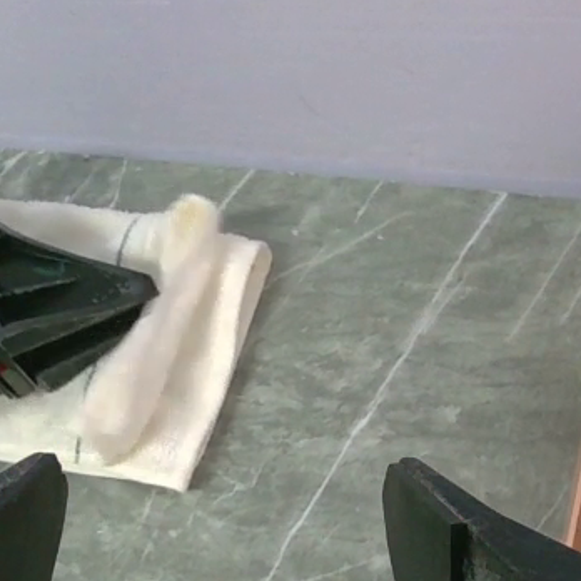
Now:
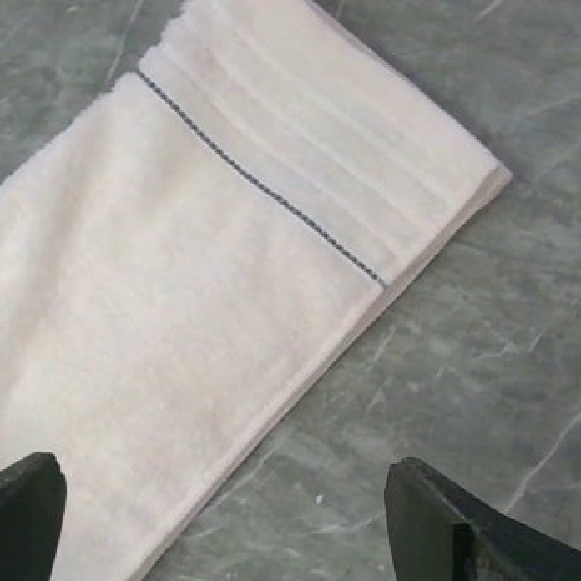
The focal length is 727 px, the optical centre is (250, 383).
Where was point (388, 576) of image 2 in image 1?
out of view
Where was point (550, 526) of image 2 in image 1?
out of view
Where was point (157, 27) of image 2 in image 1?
out of view
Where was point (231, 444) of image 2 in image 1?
out of view
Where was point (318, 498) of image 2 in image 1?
out of view
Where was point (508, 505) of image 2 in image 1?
out of view
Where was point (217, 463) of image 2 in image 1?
out of view
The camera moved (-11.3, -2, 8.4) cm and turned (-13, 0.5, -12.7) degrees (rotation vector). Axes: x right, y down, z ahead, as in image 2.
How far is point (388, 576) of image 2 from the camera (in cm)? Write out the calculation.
In image 1: out of view, so can't triangulate
Depth by eye ≈ 27.0 cm
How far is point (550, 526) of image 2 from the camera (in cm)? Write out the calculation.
In image 1: out of view, so can't triangulate
Depth by eye ≈ 26.3 cm
